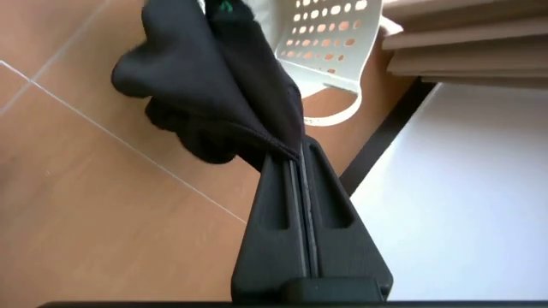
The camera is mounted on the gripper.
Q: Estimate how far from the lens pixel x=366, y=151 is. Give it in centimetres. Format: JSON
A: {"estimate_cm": 87.5}
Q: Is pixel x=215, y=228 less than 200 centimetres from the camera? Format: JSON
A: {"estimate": true}
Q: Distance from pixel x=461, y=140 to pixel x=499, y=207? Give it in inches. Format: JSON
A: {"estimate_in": 7.6}
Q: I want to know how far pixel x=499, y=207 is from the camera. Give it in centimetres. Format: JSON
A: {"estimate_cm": 56.4}
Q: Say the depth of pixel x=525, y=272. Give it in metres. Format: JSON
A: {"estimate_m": 0.488}
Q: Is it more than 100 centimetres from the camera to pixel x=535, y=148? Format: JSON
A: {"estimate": false}
